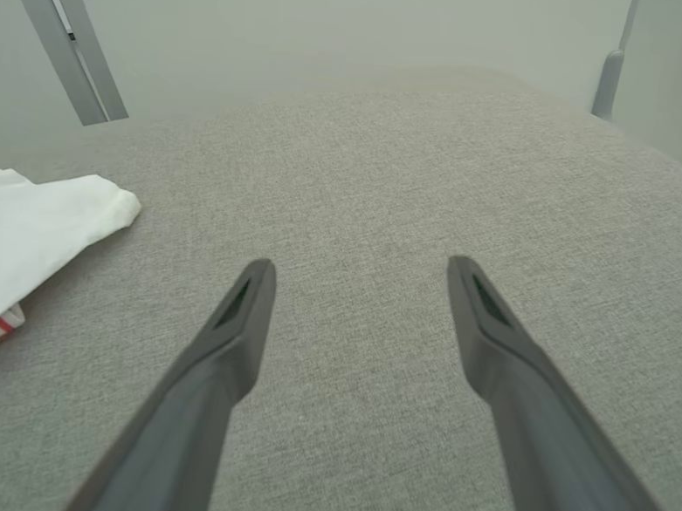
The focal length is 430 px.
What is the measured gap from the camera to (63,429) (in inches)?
7.09

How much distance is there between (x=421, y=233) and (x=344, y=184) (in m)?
0.07

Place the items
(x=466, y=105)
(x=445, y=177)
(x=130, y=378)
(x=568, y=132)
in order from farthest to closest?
1. (x=466, y=105)
2. (x=568, y=132)
3. (x=445, y=177)
4. (x=130, y=378)

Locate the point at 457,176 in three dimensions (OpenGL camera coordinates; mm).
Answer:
(80, 55, -295)

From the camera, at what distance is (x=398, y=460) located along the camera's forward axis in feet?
0.56

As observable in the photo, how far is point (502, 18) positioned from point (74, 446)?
87.6 cm

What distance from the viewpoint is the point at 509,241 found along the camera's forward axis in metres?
0.25

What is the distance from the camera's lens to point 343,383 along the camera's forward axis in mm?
190

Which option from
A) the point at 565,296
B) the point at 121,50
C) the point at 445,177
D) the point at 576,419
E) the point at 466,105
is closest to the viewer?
the point at 576,419

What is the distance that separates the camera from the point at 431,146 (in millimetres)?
327

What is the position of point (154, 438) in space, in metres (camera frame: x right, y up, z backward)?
(-0.027, -0.027, -0.064)

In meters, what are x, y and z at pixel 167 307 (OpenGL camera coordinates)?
(-0.089, -0.026, -0.221)

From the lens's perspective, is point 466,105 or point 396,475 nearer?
point 396,475

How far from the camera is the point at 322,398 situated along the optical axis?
18.6 cm

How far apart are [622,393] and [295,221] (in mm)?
188

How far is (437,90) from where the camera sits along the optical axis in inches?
16.66

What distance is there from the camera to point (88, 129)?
1.334 ft

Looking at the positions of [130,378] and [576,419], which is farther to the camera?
[130,378]

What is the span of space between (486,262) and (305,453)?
0.14 meters

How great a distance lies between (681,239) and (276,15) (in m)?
0.65

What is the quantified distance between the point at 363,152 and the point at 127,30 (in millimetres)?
536

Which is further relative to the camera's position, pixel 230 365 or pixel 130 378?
pixel 130 378

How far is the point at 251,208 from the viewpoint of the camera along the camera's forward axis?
27.7 centimetres
